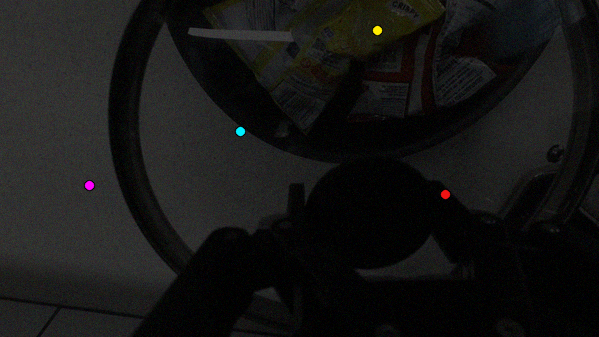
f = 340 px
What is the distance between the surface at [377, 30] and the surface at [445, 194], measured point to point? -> 0.14 m
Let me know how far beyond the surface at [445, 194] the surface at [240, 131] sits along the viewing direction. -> 0.19 m
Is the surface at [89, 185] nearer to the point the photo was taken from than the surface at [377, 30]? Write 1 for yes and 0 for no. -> 0
